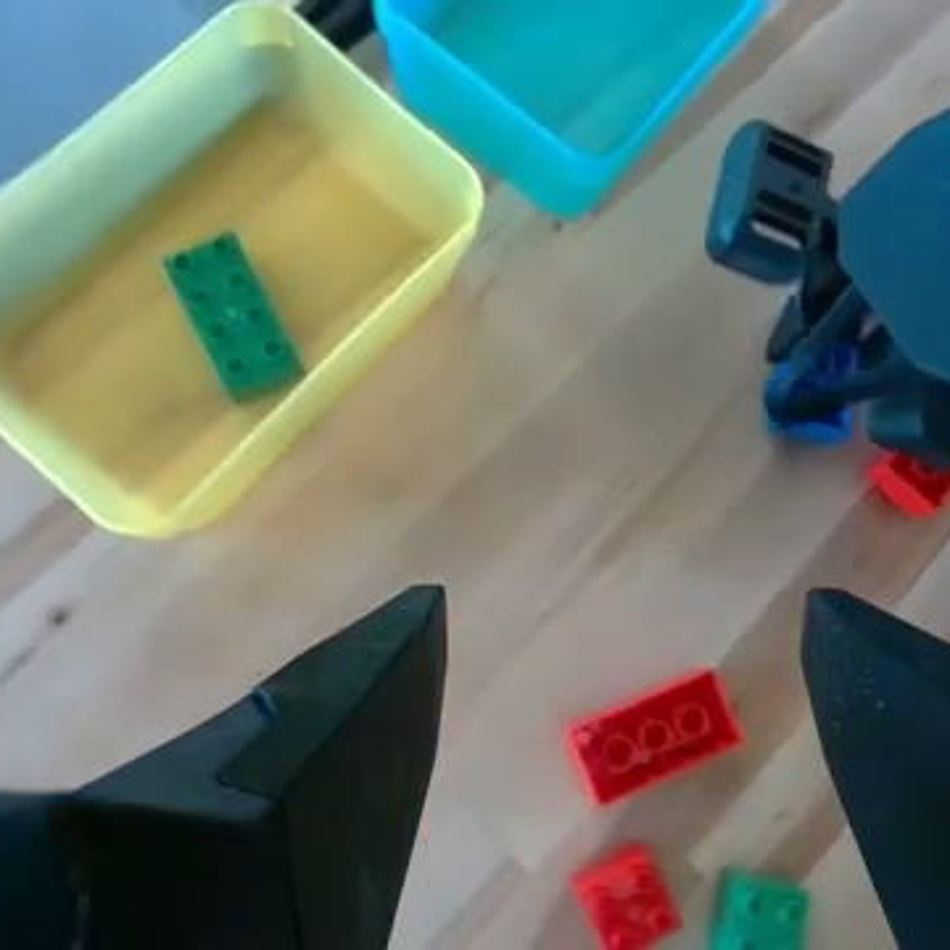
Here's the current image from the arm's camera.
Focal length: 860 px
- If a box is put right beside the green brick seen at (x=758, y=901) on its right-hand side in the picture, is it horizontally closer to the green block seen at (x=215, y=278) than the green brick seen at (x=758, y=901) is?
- no
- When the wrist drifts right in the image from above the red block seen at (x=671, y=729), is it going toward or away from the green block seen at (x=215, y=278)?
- away from
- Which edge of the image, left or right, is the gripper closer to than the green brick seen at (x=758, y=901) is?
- left
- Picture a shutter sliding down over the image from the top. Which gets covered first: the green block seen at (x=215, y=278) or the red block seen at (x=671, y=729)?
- the green block
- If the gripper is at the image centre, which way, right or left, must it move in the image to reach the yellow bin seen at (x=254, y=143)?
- left
